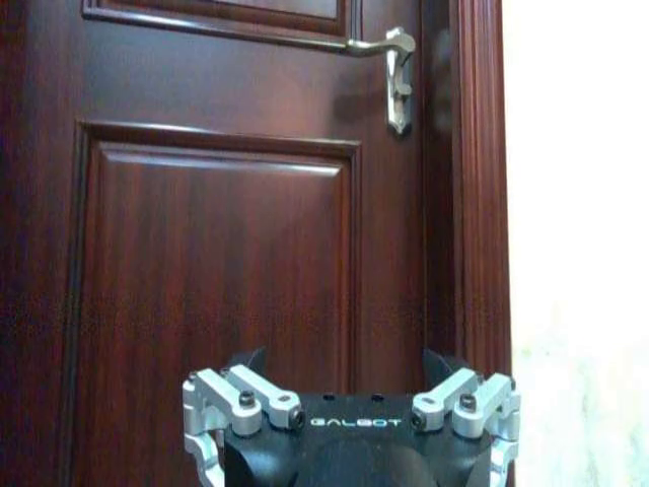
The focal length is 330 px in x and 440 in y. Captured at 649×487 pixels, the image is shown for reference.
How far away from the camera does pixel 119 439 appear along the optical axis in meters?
0.481

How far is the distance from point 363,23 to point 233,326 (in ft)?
1.480

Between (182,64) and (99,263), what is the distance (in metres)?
0.263

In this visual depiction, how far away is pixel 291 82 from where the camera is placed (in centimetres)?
55.8

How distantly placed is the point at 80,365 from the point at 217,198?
26.7 cm

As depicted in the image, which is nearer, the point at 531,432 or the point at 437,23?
the point at 531,432

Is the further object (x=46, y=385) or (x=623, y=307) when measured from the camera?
(x=623, y=307)

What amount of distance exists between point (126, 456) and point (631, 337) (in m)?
0.788

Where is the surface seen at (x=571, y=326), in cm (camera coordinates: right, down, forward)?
(37.0, 9.3, 50.7)

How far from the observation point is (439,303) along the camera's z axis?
0.524 meters

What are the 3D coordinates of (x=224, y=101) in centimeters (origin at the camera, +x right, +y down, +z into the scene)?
(-17.2, -17.5, 53.6)

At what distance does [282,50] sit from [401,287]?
364 millimetres

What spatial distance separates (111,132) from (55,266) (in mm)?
168

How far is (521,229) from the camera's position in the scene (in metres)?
0.503

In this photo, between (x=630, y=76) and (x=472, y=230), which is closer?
(x=472, y=230)

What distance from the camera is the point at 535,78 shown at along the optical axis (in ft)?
1.735

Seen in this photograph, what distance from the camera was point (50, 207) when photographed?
479 millimetres

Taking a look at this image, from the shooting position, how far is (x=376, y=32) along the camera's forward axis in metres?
0.594

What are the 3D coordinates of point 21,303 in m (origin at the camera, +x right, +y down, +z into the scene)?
(-0.438, 0.062, 0.464)

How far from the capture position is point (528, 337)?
1.614 ft

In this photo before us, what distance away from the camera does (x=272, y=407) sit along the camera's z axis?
0.132 metres
